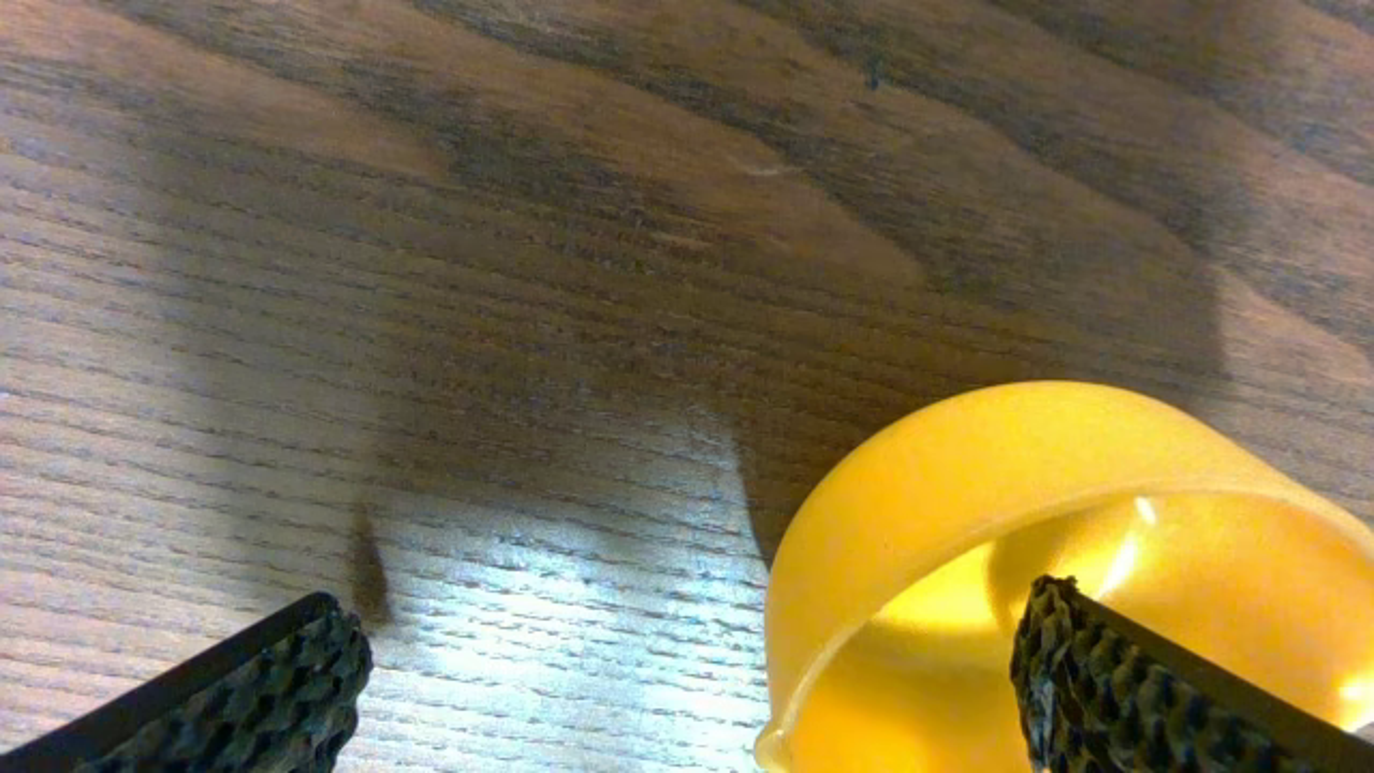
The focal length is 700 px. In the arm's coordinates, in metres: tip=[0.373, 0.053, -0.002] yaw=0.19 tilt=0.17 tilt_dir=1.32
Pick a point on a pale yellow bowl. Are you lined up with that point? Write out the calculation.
Pale yellow bowl: at (1042, 479)
Where the gripper would land: (682, 599)
Offset right in the picture: about 0.030 m
Offset up in the picture: about 0.034 m
Picture right, in the arm's axes = (cos(yaw), sin(yaw)) = (cos(0.19), sin(0.19)) = (0.982, 0.189)
Picture up, in the arm's axes = (-sin(yaw), cos(yaw)) = (-0.189, 0.982)
Move = offset right * picture right + offset up * picture up = 0.030 * (0.982, 0.189) + 0.034 * (-0.189, 0.982) = (0.023, 0.039) m
Target = tip + move = (0.373, 0.053) + (0.023, 0.039) = (0.396, 0.092) m
Distance to move = sqrt(0.023^2 + 0.039^2) = 0.045 m
Lined up (within 0.02 m)? 0.045 >= 0.02, so no
